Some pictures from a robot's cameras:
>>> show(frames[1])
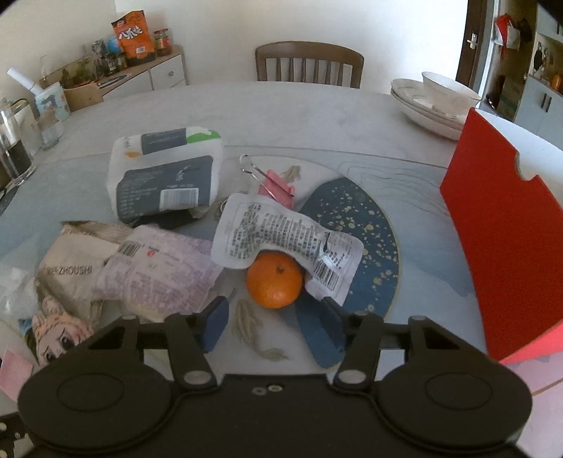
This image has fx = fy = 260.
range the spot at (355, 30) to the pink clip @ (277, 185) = 1.063 m
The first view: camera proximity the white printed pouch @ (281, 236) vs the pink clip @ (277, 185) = The white printed pouch
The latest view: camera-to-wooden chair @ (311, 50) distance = 0.866 m
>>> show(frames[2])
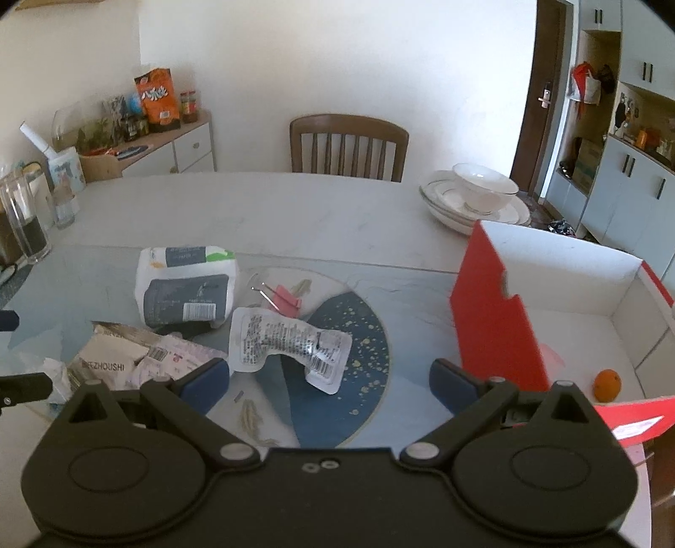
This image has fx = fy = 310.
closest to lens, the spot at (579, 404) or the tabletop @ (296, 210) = The spot at (579, 404)
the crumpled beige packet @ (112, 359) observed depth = 0.231 m
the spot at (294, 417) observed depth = 0.242 m
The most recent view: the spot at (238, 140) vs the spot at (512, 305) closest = The spot at (512, 305)
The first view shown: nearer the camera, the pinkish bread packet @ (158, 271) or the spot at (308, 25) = The pinkish bread packet @ (158, 271)
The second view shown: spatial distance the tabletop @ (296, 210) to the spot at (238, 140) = 0.921 m
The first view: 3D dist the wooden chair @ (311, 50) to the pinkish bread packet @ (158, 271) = 1.099 m
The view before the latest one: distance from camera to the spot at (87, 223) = 0.185 m
